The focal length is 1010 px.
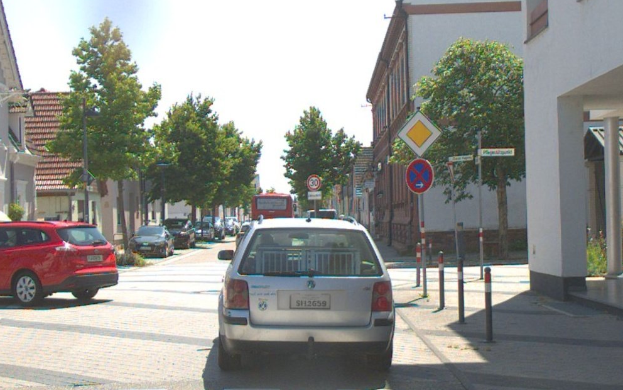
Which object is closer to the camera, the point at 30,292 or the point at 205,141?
the point at 30,292

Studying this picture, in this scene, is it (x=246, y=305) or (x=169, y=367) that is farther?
(x=169, y=367)

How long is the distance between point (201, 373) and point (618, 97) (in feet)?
34.2

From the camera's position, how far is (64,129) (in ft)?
134

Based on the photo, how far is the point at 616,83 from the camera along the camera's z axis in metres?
15.2

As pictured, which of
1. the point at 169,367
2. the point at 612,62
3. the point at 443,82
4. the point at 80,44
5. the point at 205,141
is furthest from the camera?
the point at 205,141

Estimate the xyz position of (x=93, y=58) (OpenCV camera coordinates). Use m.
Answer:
(-8.55, -5.08, 39.85)

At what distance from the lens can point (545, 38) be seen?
1728 centimetres

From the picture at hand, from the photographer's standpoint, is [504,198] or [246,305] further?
[504,198]

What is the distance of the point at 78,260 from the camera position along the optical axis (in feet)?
58.4

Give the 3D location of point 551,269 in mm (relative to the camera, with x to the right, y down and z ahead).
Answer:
(4086, 1208, 17259)

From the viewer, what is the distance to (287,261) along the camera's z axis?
9313mm

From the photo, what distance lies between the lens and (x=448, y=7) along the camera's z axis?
1586 inches

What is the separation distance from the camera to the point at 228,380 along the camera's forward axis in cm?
921

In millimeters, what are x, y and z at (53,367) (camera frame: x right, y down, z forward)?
(-2662, 1697, 10430)

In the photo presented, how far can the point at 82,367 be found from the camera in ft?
34.1

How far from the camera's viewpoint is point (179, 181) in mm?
62305

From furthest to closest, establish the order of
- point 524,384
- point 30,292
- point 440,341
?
point 30,292 → point 440,341 → point 524,384

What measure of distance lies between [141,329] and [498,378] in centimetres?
620

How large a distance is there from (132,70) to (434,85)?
1334 centimetres

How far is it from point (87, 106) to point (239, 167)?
37033 millimetres

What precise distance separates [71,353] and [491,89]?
24.4 m

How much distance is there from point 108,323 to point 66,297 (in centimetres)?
530
